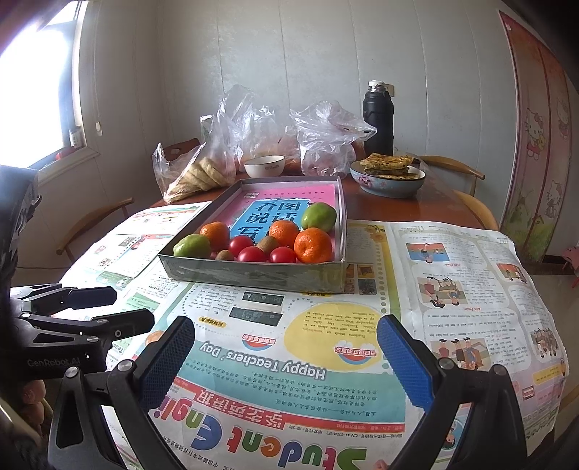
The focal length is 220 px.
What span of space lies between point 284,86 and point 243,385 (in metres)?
1.317

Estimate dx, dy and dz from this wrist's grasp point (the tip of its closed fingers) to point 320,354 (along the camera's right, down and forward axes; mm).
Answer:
(26, 46, 38)

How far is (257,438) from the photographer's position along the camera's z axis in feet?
0.363

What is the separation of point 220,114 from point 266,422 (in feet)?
2.144

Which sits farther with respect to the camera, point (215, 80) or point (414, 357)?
point (215, 80)

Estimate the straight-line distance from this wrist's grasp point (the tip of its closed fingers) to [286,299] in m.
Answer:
0.095

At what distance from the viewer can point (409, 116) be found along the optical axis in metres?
0.914

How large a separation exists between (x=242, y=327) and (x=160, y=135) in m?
1.529

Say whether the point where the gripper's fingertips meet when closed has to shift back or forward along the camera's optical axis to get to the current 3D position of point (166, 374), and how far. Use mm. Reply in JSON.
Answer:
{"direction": "back", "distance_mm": 56}

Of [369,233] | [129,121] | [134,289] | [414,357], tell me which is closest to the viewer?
[414,357]

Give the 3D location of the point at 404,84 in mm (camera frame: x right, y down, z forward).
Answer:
(635, -907, 812)

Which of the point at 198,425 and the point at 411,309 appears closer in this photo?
the point at 198,425

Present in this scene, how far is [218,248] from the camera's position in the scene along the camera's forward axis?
0.934 ft

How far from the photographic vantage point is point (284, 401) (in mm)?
135

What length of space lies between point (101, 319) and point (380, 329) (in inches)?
6.60

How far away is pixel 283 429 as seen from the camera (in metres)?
0.116

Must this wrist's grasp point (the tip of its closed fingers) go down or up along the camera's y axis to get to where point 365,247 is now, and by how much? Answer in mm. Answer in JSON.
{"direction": "up", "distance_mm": 43}

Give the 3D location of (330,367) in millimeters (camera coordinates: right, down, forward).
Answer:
(34, 90, 156)

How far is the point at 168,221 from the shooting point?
1.430ft

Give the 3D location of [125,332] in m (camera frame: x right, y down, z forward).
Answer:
(-0.109, 0.054, 0.114)

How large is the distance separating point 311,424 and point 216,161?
610mm

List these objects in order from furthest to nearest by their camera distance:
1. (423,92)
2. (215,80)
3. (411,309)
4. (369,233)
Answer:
(215,80), (423,92), (369,233), (411,309)

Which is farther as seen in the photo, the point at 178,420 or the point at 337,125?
the point at 337,125

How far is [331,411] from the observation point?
12.5 centimetres

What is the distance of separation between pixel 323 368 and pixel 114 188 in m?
1.305

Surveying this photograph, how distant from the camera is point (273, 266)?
0.211 m

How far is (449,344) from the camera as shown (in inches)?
5.87
